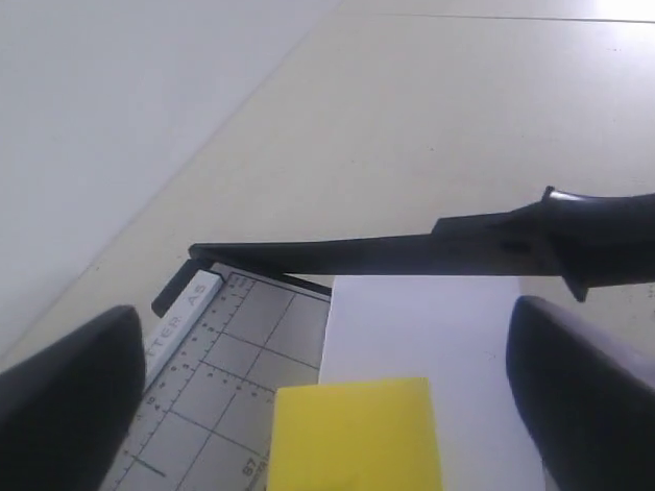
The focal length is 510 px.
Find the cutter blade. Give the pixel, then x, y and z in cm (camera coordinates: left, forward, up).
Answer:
(370, 255), at (-2.2, 26.4, -0.5)

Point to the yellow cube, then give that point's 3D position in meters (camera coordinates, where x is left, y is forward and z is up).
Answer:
(355, 437), at (-0.010, 0.193, -0.070)

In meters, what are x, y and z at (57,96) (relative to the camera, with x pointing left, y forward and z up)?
(0.191, 0.362, 0.106)

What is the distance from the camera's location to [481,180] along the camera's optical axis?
0.396 metres

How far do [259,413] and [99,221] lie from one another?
24.4cm

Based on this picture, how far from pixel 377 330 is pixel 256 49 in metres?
0.361

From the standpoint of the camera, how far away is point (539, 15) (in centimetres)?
53.1

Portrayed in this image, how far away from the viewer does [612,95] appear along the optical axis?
1.395 feet

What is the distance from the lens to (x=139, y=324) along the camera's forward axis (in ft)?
0.349

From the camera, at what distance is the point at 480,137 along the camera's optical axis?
1.405ft

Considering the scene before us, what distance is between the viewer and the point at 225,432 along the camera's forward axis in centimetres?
27.0

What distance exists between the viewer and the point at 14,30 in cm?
32.3

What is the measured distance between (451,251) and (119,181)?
31.3cm

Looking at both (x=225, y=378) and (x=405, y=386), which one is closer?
(x=405, y=386)

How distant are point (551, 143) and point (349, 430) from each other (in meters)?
0.308

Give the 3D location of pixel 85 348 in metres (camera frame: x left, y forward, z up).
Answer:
(0.042, 0.091, -0.018)

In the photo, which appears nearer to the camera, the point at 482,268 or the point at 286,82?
the point at 482,268

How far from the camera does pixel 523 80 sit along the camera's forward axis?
465 mm

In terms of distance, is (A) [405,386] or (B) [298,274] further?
(B) [298,274]

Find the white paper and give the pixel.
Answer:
(422, 339)
